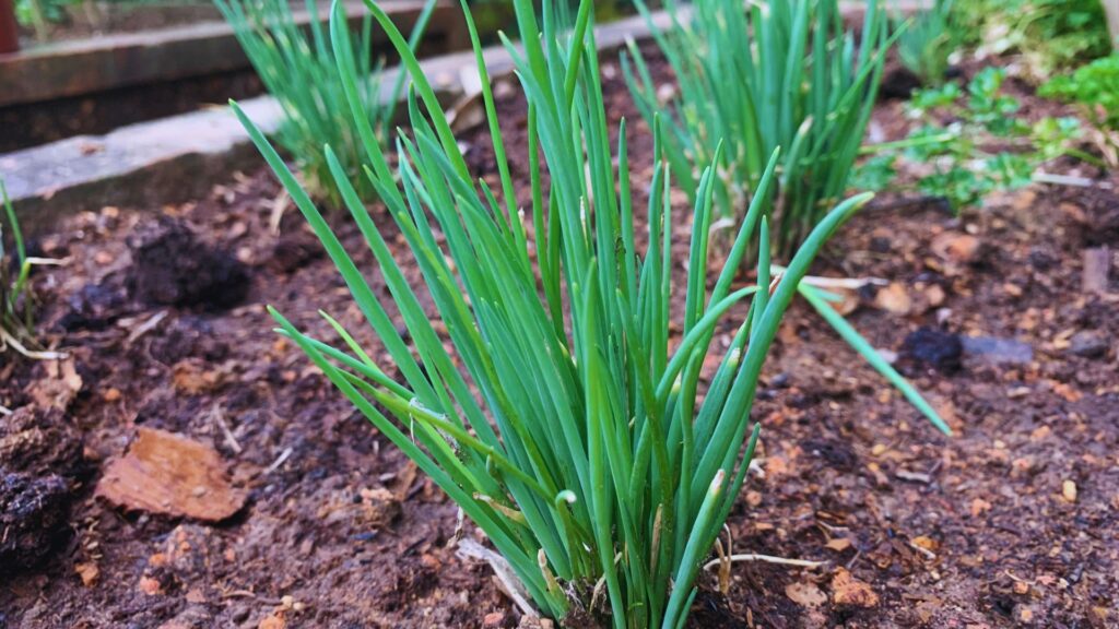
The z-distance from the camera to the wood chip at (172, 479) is 44.5 cm.
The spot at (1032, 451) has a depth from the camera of 45.4 cm.
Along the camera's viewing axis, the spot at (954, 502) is 43.2 cm out.
